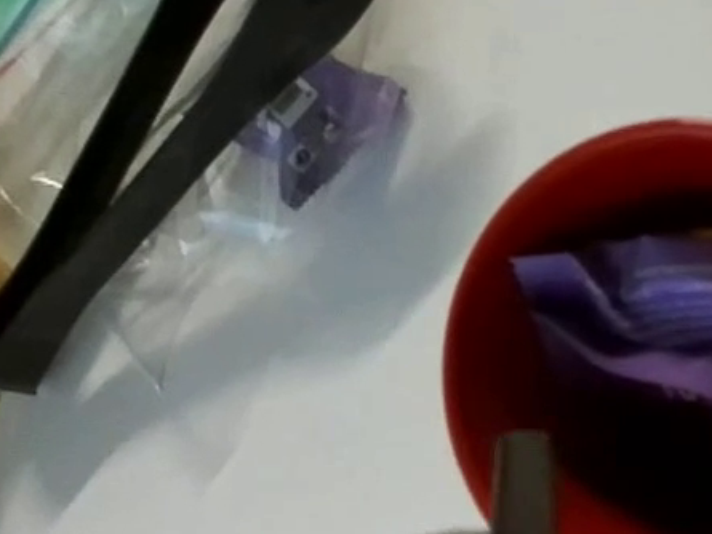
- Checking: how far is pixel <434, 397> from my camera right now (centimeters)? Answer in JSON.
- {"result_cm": 35}
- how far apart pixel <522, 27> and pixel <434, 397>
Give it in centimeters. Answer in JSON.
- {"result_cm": 11}
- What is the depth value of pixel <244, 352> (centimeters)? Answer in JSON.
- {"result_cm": 39}
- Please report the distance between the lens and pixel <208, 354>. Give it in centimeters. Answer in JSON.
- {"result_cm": 40}
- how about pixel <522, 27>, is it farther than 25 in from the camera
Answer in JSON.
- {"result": false}
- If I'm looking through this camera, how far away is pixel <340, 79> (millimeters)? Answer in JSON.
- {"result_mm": 356}
